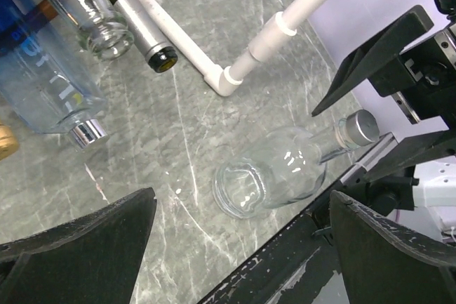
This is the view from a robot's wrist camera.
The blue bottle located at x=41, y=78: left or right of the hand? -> Left.
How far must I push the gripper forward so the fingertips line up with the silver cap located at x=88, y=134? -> 4.8 in.
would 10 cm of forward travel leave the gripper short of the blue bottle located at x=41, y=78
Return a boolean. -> True
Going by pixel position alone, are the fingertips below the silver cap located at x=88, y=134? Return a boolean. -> True.
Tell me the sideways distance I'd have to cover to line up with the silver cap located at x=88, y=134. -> Left 6.1 in.
